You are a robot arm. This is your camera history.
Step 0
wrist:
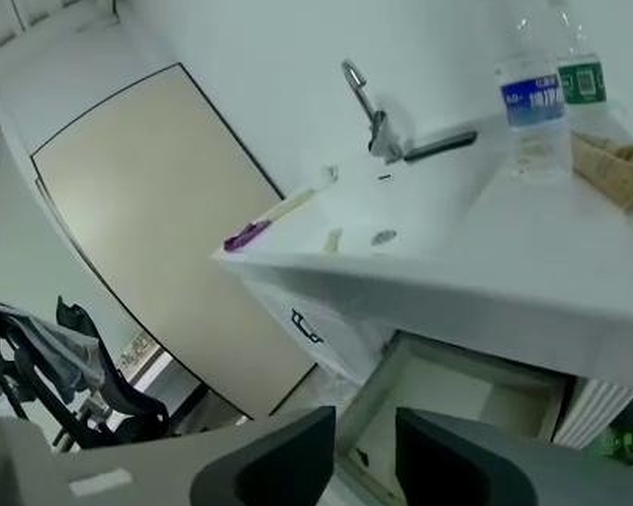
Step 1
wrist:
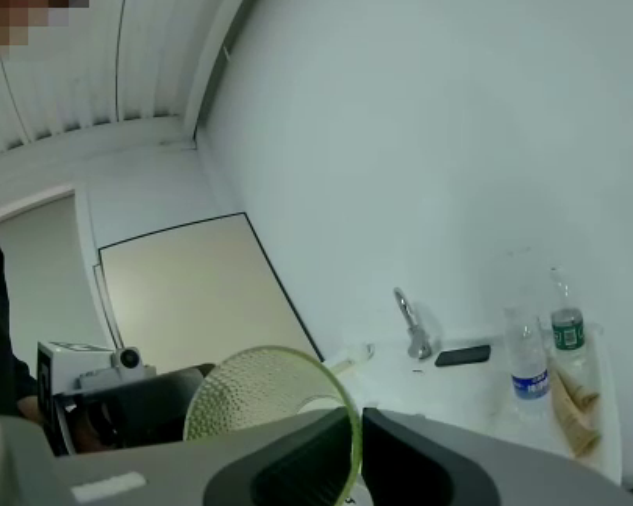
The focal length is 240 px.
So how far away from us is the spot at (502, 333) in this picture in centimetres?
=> Along the camera's viewing axis, the spot at (502, 333) is 49.3 centimeters out.
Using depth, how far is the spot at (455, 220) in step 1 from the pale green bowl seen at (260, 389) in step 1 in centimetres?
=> Between the spot at (455, 220) in step 1 and the pale green bowl seen at (260, 389) in step 1, the distance is 62.2 centimeters.
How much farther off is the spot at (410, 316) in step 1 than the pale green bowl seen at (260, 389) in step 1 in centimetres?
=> Compared with the pale green bowl seen at (260, 389) in step 1, the spot at (410, 316) in step 1 is farther from the lens by 51.5 centimeters.
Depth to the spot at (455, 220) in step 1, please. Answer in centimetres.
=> In camera coordinates, the spot at (455, 220) in step 1 has a depth of 56.6 centimeters.
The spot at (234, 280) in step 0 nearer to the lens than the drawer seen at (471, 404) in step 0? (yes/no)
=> no
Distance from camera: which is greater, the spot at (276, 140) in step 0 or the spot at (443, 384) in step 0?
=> Looking at the spot at (276, 140) in step 0 and the spot at (443, 384) in step 0, the one further back is the spot at (276, 140) in step 0.
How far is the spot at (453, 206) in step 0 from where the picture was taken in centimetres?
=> The photo places the spot at (453, 206) in step 0 at a depth of 40.5 centimeters.
